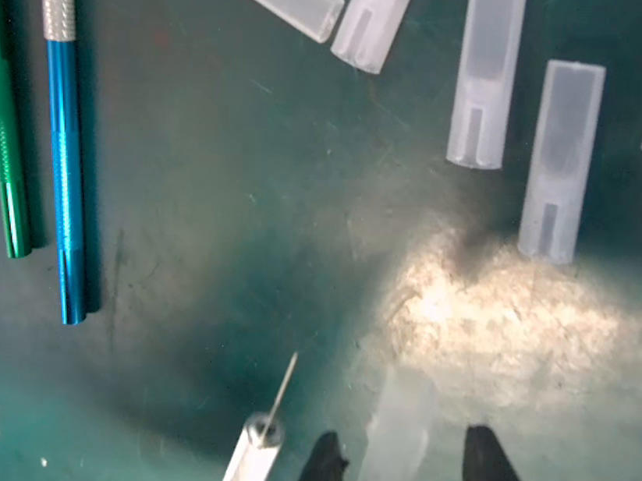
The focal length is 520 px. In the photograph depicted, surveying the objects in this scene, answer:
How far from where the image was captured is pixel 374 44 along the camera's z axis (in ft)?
0.385

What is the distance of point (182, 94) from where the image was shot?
15.6 cm

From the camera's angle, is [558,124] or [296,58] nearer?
[558,124]

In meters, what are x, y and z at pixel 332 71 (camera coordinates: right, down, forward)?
(0.004, -0.041, 0.132)

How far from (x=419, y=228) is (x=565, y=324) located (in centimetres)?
4.2

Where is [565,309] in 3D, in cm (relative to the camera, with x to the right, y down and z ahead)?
(6.0, 1.5, 12.4)

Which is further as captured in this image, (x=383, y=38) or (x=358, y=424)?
(x=358, y=424)

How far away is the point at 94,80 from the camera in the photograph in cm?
17.0

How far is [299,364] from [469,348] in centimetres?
5.5

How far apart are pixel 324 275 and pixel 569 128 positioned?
0.077 m

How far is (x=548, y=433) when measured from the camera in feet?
0.453

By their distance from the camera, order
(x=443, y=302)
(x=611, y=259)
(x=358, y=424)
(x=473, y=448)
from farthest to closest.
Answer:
(x=358, y=424) > (x=443, y=302) > (x=611, y=259) > (x=473, y=448)

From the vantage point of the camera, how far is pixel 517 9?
10.3cm

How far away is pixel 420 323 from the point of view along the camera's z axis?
5.69 inches

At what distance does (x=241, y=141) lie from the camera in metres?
0.152

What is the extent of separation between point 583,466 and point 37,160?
0.635ft

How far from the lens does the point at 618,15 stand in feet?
0.319

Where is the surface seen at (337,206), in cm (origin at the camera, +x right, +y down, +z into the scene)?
(0.6, -0.9, 14.4)

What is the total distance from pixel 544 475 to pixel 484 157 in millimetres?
84

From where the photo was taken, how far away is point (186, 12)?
0.146 meters

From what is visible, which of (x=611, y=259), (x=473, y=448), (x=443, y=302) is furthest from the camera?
(x=443, y=302)
